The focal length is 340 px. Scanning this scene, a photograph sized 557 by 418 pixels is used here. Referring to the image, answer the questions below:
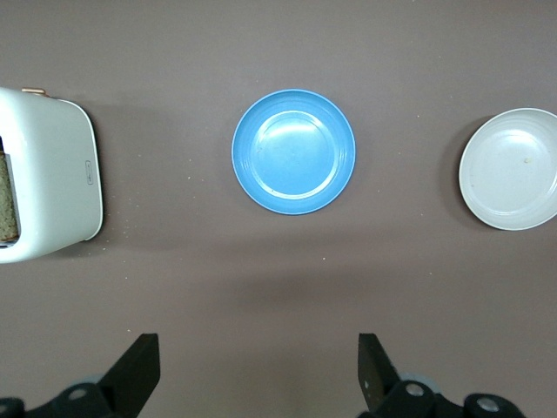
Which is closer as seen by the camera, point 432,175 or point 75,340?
point 432,175

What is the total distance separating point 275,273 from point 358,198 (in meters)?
0.195

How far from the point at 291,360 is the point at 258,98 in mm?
470

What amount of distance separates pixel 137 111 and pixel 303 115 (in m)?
0.273

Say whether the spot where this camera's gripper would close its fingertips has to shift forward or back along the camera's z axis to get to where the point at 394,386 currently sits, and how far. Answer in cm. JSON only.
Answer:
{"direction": "back", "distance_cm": 5.3}

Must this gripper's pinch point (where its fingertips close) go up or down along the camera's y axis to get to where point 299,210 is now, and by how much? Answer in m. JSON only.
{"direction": "up", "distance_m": 0.066}

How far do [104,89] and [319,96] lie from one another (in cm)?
35.2

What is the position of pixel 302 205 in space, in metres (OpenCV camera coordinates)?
(0.035, -0.011, 0.568)

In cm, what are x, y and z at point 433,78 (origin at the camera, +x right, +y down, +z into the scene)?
(24.9, -21.9, 54.7)

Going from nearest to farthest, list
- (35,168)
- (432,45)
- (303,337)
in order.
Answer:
(35,168)
(432,45)
(303,337)

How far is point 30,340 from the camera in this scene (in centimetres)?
62.1

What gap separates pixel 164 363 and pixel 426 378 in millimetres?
492

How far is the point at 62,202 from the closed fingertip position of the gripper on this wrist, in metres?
0.426

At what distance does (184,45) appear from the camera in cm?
53.9

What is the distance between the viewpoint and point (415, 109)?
55.5 centimetres

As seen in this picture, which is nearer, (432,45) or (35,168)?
(35,168)

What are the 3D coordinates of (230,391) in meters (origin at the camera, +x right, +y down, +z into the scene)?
(-0.097, 0.339, 0.637)

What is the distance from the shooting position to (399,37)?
1.764 feet

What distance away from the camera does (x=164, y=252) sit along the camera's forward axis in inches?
23.40

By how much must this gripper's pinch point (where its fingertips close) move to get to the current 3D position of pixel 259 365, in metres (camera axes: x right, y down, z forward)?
(-0.030, 0.223, 0.464)

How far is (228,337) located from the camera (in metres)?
0.619

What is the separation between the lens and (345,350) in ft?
2.042

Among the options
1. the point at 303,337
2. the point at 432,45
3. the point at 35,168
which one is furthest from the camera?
the point at 303,337

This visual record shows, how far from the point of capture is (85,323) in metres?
0.616

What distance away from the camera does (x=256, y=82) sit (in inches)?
21.60

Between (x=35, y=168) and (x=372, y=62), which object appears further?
(x=372, y=62)

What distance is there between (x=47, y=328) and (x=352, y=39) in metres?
0.740
